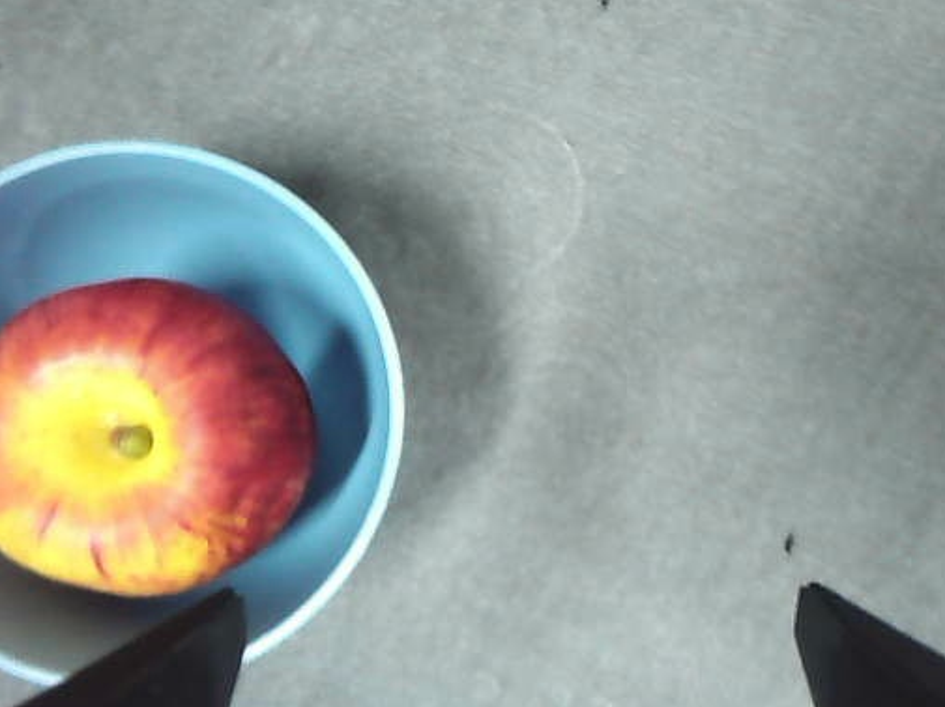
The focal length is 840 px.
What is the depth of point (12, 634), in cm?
18.7
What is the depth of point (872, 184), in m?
0.246
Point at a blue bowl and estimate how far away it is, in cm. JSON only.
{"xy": [77, 216], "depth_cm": 20.6}
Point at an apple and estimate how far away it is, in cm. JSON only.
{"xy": [139, 432], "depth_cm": 17.7}
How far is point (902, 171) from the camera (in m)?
0.246
